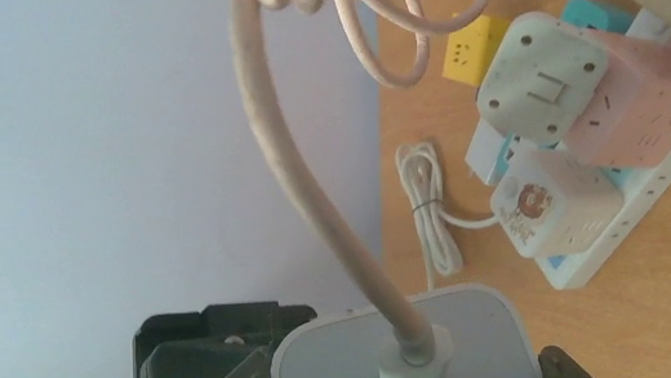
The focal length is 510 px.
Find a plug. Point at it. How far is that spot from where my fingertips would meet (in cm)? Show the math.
Where the fingertips would meet: pixel (409, 373), depth: about 9.5 cm
Plug: pixel (475, 43), depth: about 43.2 cm
Ahead = object depth - fingertip depth = 43.2 - 9.5 = 33.7 cm
Right of the fingertips: about 5.8 cm
Down from the fingertips: about -16.2 cm
Total distance = sqrt(ahead^2 + right^2 + down^2) = sqrt(33.7^2 + 5.8^2 + (-16.2)^2) = 37.8 cm
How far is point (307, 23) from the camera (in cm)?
77.0
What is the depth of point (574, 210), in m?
0.310
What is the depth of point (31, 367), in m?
0.607
